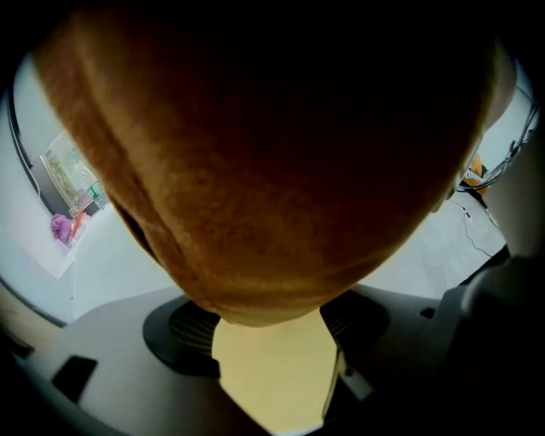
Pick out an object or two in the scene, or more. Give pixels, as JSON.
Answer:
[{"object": "cushion", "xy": [273, 162]}]

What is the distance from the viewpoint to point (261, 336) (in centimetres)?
19.3

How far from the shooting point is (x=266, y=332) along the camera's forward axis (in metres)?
0.200
